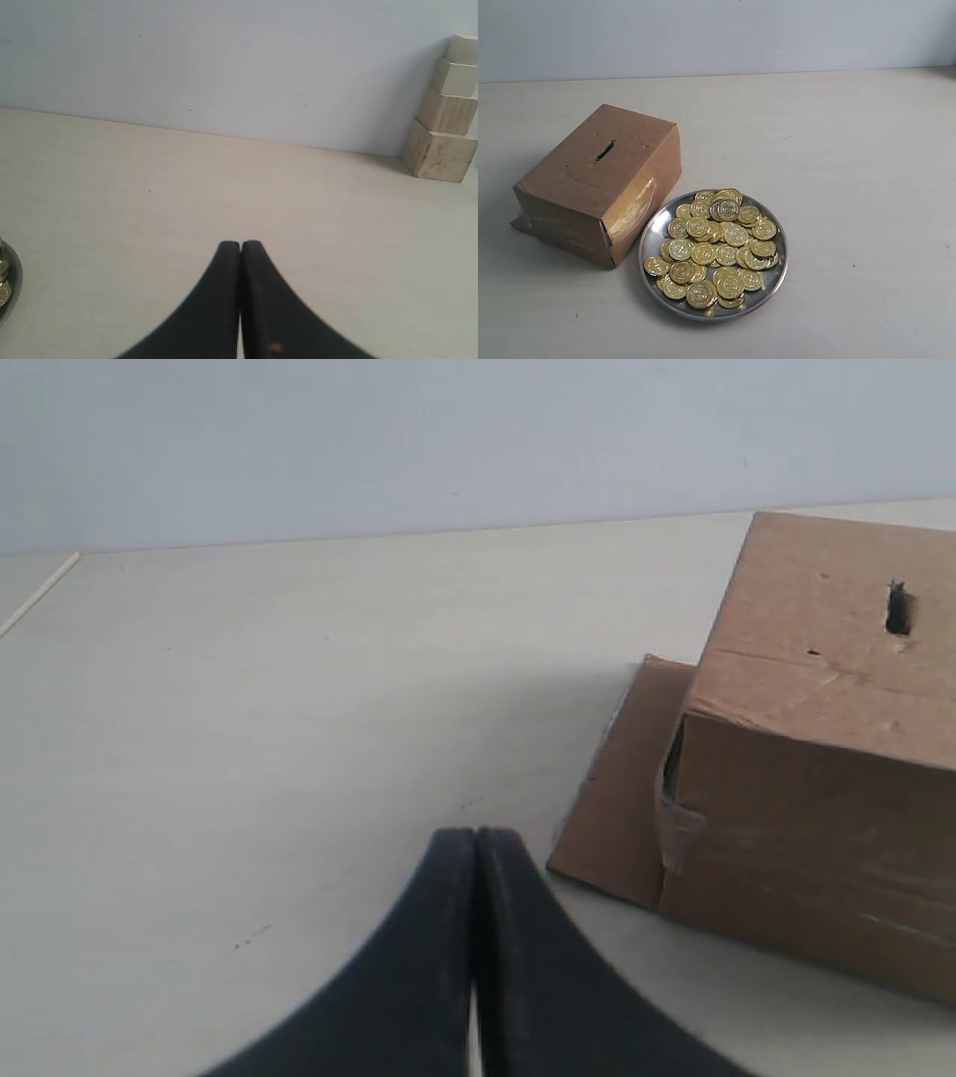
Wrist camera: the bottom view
Input: Please compute the straight-line distance between pixel x=359, y=670 and the box at x=814, y=765.
Output: 313 mm.
Input: Please compute the straight-line distance between pixel x=745, y=713 and pixel x=840, y=778.
Output: 37 mm.
Input: Please compute the straight-line distance between pixel x=886, y=741 and pixel x=601, y=940.
Output: 140 mm.
Input: Please compute the straight-line distance between pixel x=440, y=470 and pixel x=384, y=392.
Output: 78 mm.
Input: What is the depth value of the box at x=814, y=765?
Output: 252 mm.
Input: Depth of pixel x=601, y=940 from the viewer?
Output: 314 mm.
Input: Pick the nearer of pixel x=440, y=470 and pixel x=359, y=670.
Output: Pixel x=359, y=670.
